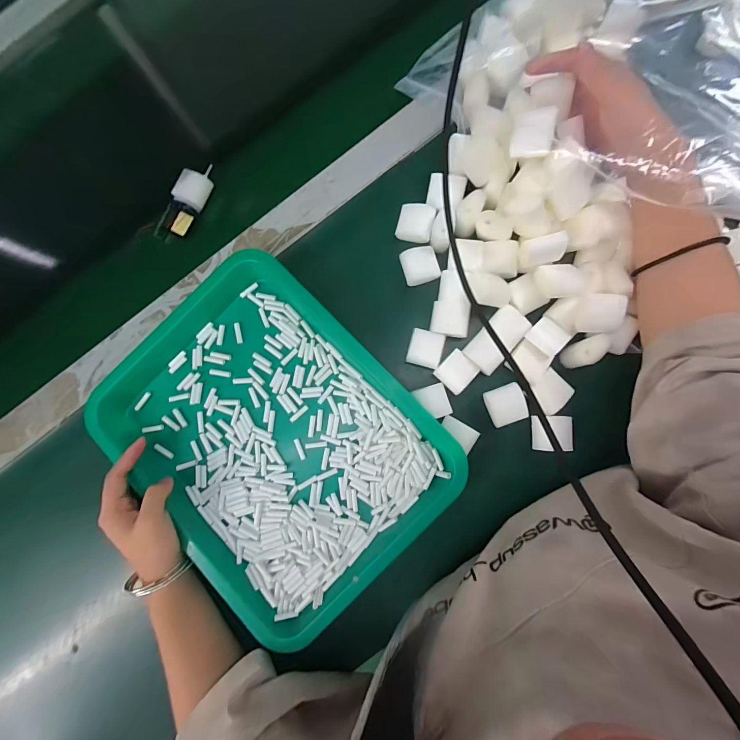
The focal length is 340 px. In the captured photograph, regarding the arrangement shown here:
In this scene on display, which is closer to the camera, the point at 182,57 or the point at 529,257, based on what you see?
the point at 529,257

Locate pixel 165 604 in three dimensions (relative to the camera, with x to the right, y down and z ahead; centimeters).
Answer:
(-18.4, 21.1, 30.4)

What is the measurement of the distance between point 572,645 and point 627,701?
3.8 cm

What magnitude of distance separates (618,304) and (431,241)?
184mm

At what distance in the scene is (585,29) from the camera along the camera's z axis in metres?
0.359

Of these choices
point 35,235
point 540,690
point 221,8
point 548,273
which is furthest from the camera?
point 35,235

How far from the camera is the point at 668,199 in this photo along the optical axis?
10.96 inches

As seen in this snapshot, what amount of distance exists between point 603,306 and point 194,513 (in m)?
0.443

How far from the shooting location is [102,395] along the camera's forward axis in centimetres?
33.7

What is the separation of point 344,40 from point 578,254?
0.611 meters

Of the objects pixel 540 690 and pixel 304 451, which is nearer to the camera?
pixel 540 690

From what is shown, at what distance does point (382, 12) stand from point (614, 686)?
2.984 ft

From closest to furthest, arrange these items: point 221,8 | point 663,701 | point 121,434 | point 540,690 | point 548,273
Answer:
point 663,701 < point 540,690 < point 548,273 < point 121,434 < point 221,8

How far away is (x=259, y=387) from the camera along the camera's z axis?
361mm

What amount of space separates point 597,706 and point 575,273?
307 mm

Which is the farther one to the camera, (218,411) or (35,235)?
(35,235)

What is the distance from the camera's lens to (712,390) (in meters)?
0.240

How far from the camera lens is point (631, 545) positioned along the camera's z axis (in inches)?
8.91

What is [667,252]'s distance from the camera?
11.37 inches

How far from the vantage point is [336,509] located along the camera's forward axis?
1.118 feet

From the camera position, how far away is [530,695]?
0.568ft

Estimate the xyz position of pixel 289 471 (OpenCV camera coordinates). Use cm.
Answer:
(-8.3, 10.5, 35.0)

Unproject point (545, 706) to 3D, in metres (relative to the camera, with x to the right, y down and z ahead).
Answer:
(0.085, 0.163, 0.164)
